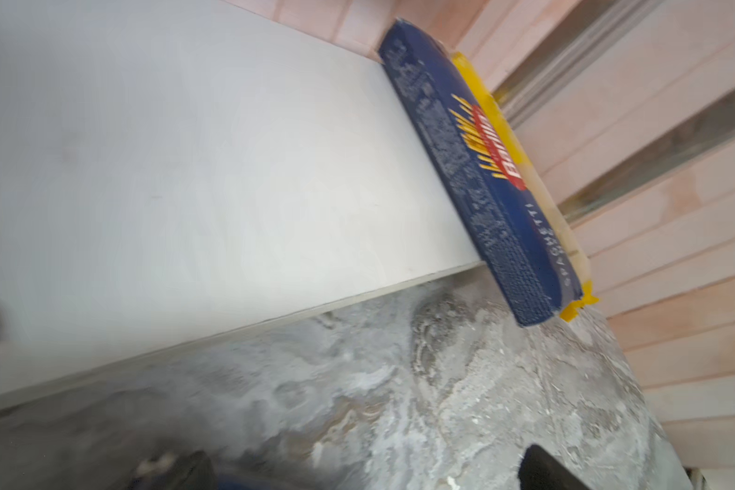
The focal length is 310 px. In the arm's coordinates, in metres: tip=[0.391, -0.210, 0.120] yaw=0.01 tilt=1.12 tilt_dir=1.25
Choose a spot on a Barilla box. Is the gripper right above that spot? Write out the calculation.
Barilla box: pixel (522, 252)
Where the gripper would land: (262, 474)
Offset right in the image: about 0.139 m
Offset up in the image: about 0.132 m
Image right, in the arm's axes = (cos(yaw), sin(yaw)) = (cos(0.01), sin(0.01)) = (1.000, 0.010)
Image up, in the arm's axes = (-sin(yaw), cos(yaw)) = (-0.010, 1.000)
Move = offset right * image right + offset up * image up = 0.139 * (1.000, 0.010) + 0.132 * (-0.010, 1.000) = (0.138, 0.133) m
Target = tip + move = (0.391, -0.210) + (0.138, 0.133) = (0.529, -0.077) m
Distance to move = sqrt(0.138^2 + 0.133^2) = 0.192 m
Lined up (within 0.02 m)? 0.192 >= 0.02, so no
